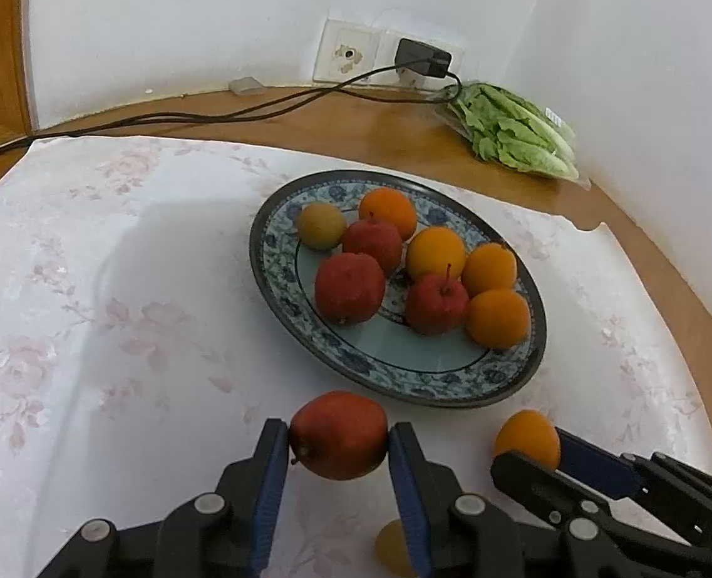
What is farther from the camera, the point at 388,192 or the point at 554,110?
the point at 554,110

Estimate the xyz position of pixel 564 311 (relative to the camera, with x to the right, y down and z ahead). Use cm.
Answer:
(15.5, 1.3, 25.6)

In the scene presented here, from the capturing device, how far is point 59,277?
15.5 centimetres

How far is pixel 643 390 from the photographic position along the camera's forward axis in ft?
0.739

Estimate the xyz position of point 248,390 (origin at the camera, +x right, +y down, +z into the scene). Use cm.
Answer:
(-4.4, 4.1, 14.9)

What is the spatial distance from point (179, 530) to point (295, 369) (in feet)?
0.341

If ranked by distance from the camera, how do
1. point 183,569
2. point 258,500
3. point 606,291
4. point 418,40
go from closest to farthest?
point 183,569 < point 258,500 < point 606,291 < point 418,40

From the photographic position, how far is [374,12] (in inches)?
15.85

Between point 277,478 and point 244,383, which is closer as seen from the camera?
point 277,478

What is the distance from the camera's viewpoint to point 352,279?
166mm

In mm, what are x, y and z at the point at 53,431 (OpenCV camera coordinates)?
(-118, 52, 108)

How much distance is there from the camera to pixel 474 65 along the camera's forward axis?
56.8 centimetres

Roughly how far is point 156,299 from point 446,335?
146mm

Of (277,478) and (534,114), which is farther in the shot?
(534,114)

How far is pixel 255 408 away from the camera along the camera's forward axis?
14.5 cm

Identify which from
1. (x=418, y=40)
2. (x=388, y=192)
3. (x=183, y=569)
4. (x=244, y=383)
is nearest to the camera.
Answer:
(x=183, y=569)

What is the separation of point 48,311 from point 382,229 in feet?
0.561

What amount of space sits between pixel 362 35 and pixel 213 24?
7.61 inches

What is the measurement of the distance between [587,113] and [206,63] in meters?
0.590

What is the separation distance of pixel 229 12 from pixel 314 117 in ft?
0.508

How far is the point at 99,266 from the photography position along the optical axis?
0.551 feet

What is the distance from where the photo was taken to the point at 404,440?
4.03 inches

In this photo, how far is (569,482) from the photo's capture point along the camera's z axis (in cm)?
11.2
